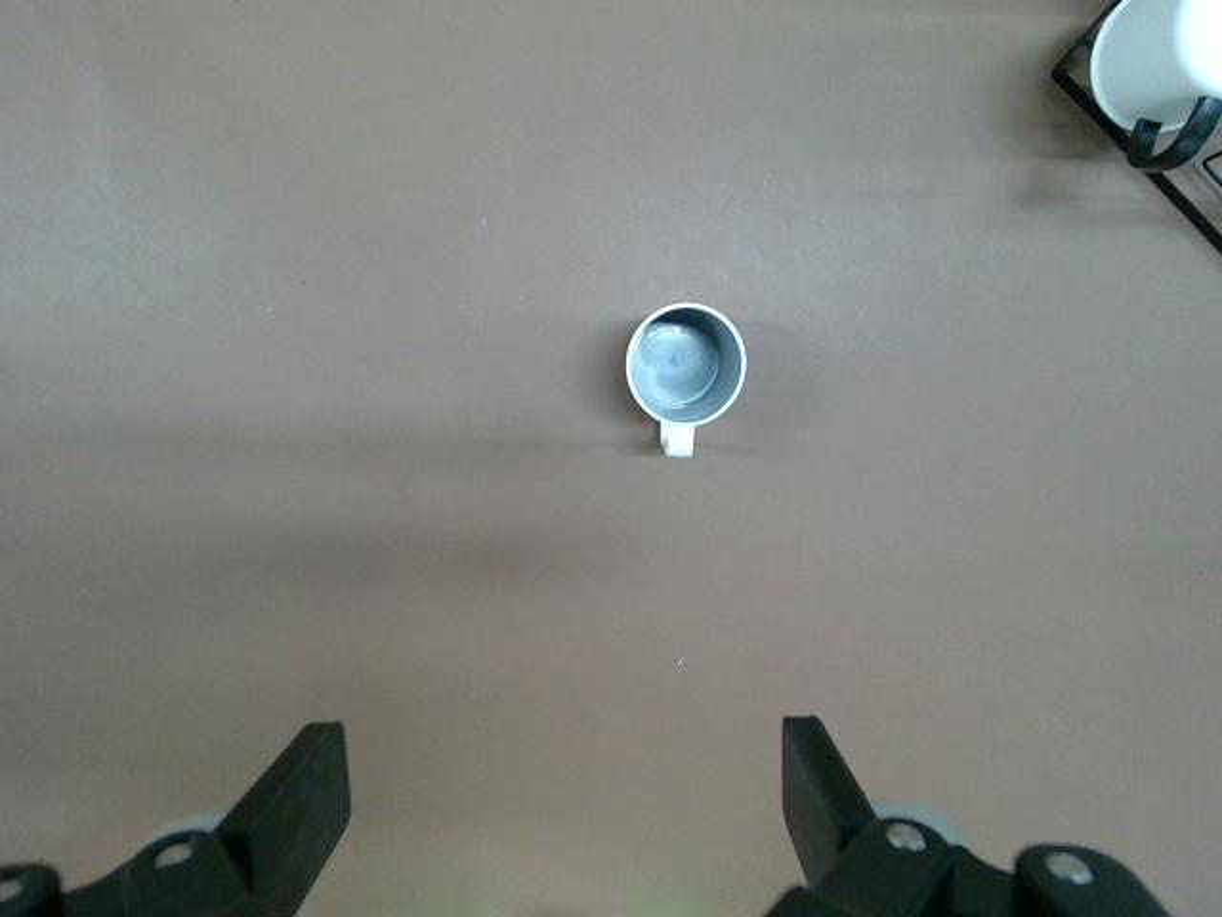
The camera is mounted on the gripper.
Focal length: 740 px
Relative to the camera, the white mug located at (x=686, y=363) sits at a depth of 23.1 in.
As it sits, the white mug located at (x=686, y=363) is 1.8 in tall.
